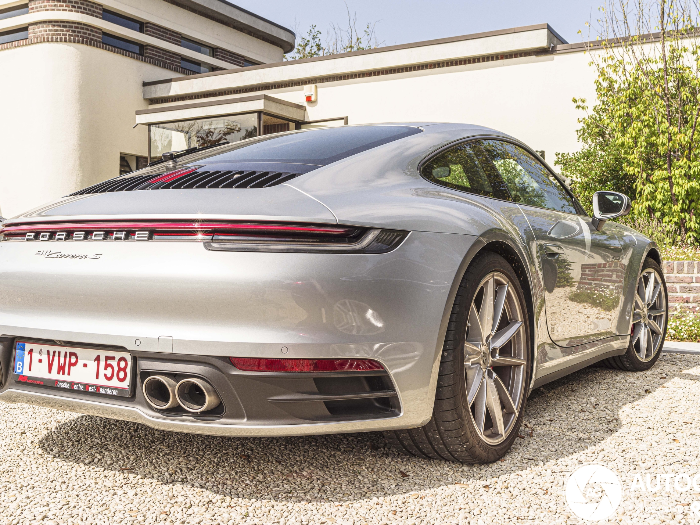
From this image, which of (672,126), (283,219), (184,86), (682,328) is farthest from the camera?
(184,86)

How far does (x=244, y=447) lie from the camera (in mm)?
2757

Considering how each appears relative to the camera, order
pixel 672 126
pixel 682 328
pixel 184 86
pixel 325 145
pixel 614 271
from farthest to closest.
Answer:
pixel 184 86 > pixel 672 126 > pixel 682 328 > pixel 614 271 > pixel 325 145

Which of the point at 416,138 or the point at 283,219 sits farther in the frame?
the point at 416,138

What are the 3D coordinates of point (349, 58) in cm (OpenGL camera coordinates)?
(-2, 434, -1417)

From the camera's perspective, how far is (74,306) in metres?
2.16

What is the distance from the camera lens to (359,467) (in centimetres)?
255

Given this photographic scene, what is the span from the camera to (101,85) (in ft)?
50.6

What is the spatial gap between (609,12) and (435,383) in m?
10.6

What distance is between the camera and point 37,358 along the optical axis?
7.37 ft

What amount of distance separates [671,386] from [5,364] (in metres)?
3.66

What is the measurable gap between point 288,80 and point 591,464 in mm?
13357

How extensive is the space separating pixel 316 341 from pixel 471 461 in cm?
92

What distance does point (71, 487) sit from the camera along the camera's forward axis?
2322 mm

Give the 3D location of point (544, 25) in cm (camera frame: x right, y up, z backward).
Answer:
(351, 429, -1222)

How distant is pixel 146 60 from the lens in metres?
16.9

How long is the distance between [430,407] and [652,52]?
33.7 ft

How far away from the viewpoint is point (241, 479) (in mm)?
2413

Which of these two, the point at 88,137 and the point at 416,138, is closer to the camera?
the point at 416,138

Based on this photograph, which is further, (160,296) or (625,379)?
(625,379)

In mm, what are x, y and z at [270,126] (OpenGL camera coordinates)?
(-1707, 2931, -14270)

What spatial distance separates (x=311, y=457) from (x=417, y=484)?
0.48 meters

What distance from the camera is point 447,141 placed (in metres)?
2.99
